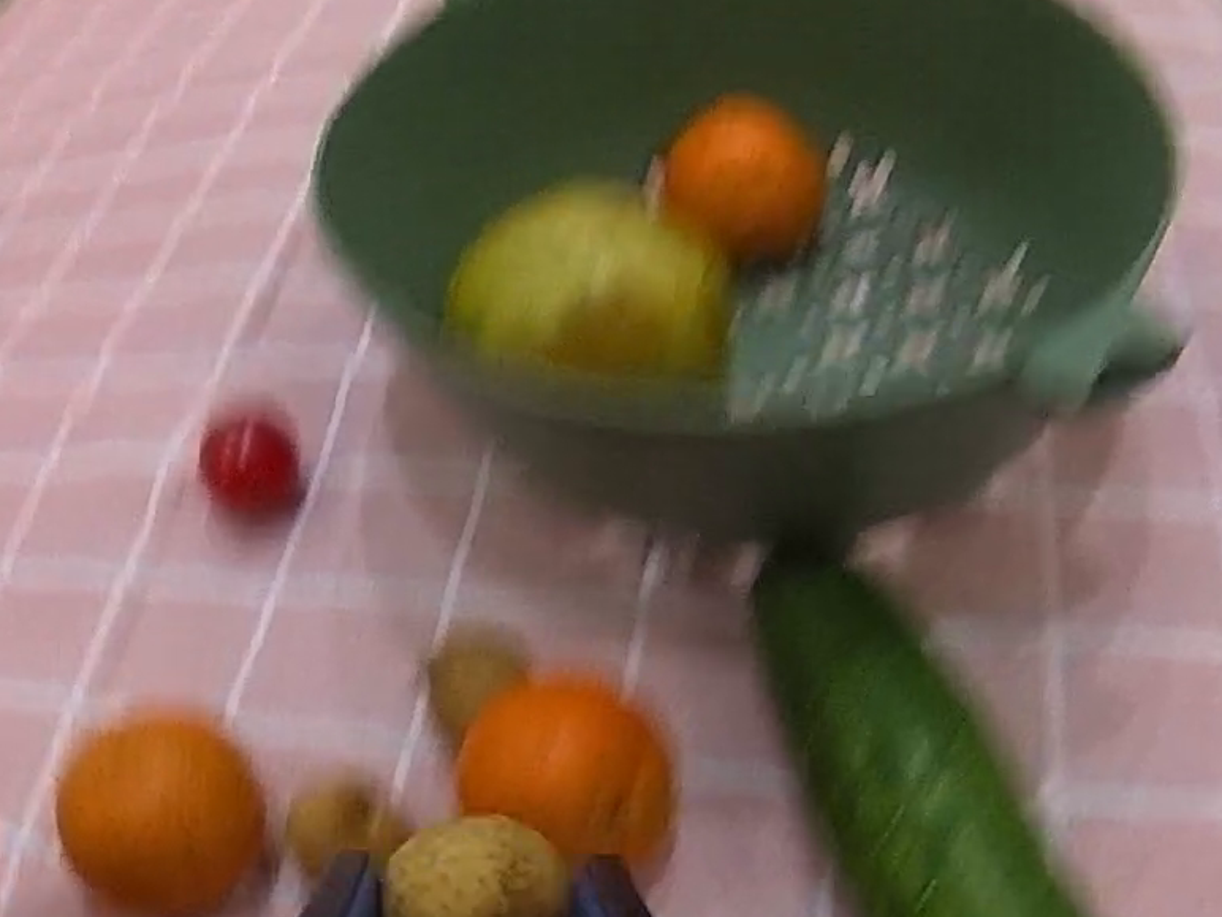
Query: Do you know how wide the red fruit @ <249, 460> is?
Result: 2.7 cm
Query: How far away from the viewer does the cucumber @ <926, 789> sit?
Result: 19.5 cm
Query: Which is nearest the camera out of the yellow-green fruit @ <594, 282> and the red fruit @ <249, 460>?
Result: the yellow-green fruit
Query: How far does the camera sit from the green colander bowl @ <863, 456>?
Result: 20.7 cm
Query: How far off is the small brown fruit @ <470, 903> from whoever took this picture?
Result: 13.2 cm
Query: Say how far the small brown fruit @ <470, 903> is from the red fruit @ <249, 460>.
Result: 18.9 cm
